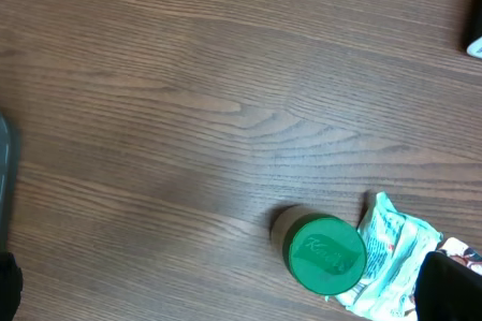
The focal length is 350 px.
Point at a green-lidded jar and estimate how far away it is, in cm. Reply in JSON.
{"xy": [319, 245], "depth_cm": 29.3}
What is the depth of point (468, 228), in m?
0.370
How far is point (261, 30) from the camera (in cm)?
38.6
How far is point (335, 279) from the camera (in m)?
0.291
